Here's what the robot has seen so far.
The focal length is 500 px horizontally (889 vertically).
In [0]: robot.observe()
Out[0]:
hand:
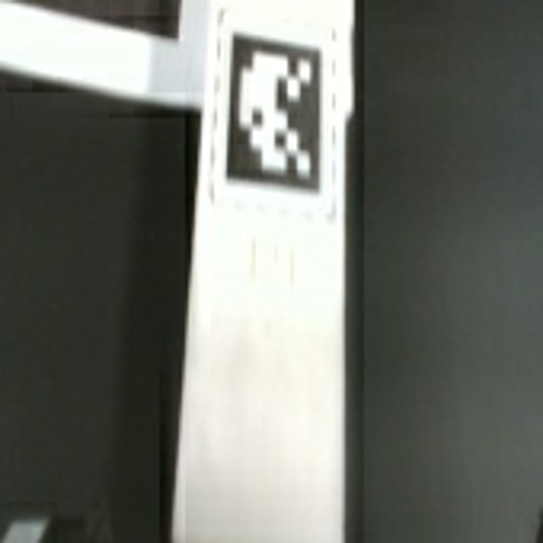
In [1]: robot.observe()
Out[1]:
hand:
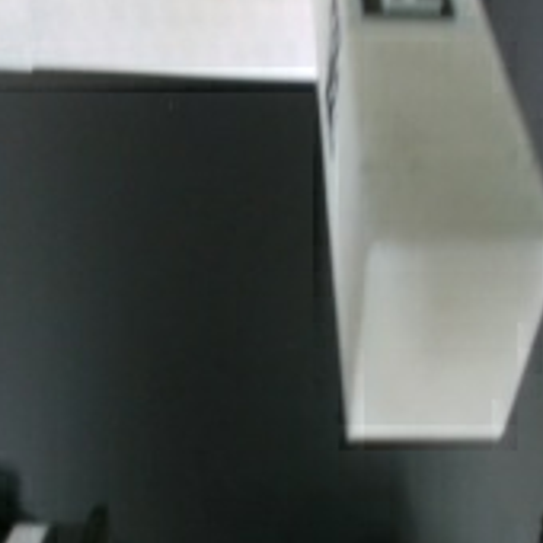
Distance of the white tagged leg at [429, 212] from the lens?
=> The white tagged leg at [429, 212] is at a depth of 82 mm.
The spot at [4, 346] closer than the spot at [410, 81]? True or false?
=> false
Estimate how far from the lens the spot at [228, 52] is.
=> In camera coordinates, the spot at [228, 52] has a depth of 202 mm.
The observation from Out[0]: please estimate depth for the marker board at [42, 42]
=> The estimated depth of the marker board at [42, 42] from the camera is 139 mm.
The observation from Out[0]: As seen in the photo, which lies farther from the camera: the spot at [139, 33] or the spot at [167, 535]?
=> As for the spot at [139, 33] and the spot at [167, 535], the farther away is the spot at [139, 33].
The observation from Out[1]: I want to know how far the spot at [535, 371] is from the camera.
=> Along the camera's viewing axis, the spot at [535, 371] is 321 mm out.
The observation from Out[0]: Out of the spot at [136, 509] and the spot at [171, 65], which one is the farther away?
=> Of the spot at [136, 509] and the spot at [171, 65], the more remote from the camera is the spot at [171, 65].
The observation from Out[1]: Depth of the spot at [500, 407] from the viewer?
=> By my estimate, the spot at [500, 407] is 95 mm from the camera.
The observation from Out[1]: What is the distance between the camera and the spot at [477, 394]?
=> The picture puts the spot at [477, 394] at a depth of 93 mm.
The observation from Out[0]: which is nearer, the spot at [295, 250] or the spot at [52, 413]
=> When the spot at [295, 250] and the spot at [52, 413] are compared by distance to the camera, the closer is the spot at [295, 250].
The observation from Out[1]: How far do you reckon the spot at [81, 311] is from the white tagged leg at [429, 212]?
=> The 3D distance between the spot at [81, 311] and the white tagged leg at [429, 212] comes to 275 mm.
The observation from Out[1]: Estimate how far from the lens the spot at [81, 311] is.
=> The distance from the camera to the spot at [81, 311] is 316 mm.
